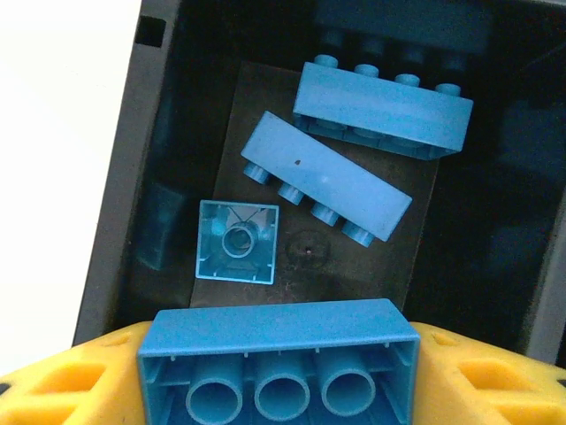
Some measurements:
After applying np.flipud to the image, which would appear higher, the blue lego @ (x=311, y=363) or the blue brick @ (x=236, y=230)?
The blue lego
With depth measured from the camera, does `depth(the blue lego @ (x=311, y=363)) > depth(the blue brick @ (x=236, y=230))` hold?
No
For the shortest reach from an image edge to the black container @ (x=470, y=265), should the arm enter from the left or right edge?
Right
